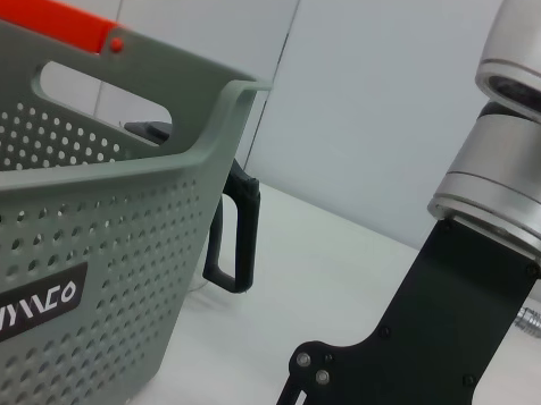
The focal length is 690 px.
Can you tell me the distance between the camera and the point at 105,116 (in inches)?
27.33

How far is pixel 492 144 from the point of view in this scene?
0.29m

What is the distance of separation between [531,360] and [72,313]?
0.54 metres

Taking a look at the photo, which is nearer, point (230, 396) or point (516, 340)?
point (230, 396)

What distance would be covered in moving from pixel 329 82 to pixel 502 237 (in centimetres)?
72.0

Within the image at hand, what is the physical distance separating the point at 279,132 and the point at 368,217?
0.18 metres

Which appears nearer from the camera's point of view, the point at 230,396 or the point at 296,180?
the point at 230,396

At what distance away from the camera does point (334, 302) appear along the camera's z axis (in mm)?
656

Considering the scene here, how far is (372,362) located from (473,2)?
0.71 metres

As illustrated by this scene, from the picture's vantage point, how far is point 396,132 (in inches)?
37.45

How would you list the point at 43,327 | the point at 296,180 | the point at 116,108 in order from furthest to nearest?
the point at 296,180 > the point at 116,108 > the point at 43,327

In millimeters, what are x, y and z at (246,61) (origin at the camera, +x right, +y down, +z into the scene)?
(-33, -187, 926)

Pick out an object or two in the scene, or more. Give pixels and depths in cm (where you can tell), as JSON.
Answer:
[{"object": "black handle", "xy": [232, 229]}, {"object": "storage bin", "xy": [41, 229], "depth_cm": 23.9}]

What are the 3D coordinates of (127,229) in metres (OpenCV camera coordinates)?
(-0.062, 0.012, 0.295)

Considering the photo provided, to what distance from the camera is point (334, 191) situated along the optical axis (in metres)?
0.99

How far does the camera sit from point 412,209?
37.49 inches

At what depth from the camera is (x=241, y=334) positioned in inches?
20.75

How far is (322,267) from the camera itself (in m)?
0.74
